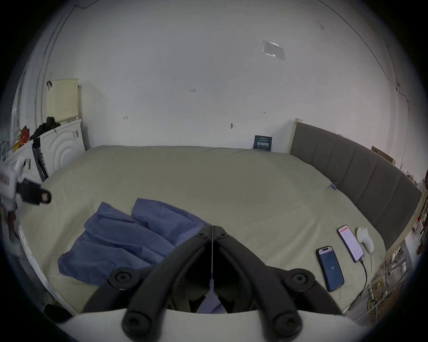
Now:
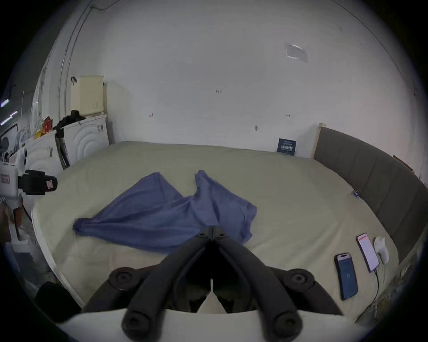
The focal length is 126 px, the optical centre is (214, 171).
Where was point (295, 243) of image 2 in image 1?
[274, 241]
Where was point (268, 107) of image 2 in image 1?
[244, 105]
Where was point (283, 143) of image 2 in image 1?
[259, 139]
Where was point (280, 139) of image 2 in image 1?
[256, 136]
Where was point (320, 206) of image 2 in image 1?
[298, 202]
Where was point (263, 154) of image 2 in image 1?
[239, 152]
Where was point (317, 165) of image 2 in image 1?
[294, 160]
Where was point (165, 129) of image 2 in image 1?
[140, 131]
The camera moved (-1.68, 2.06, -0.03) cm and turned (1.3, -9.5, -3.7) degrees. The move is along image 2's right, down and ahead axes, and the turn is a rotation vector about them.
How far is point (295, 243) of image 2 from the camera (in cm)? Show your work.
Same point in image 1: (274, 241)
Lens distortion: too large to triangulate
Estimated depth ≈ 26.2 cm
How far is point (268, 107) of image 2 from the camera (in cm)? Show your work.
Same point in image 1: (244, 105)
Lens distortion: too large to triangulate
Estimated depth ≈ 90.3 cm
